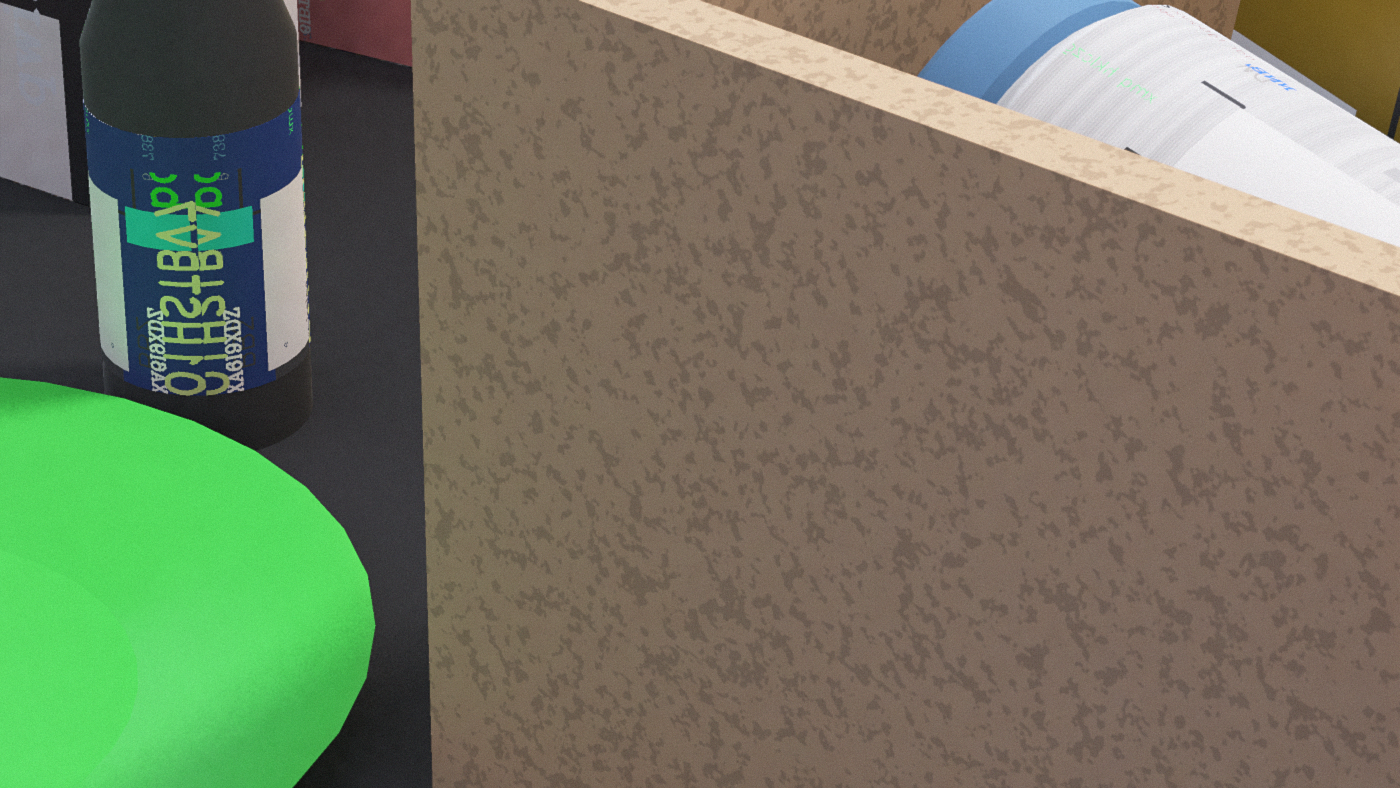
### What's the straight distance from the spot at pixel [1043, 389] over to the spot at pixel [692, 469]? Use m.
0.08 m

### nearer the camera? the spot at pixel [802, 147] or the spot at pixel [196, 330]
the spot at pixel [802, 147]

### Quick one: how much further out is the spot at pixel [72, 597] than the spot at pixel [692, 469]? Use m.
0.14 m

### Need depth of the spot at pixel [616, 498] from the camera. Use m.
0.66 m

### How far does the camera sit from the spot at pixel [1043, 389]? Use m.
0.59 m

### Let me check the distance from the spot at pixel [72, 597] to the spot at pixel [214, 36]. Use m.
0.11 m

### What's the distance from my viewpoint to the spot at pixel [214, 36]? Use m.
0.80 m

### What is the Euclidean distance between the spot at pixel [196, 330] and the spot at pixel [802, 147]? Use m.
0.25 m

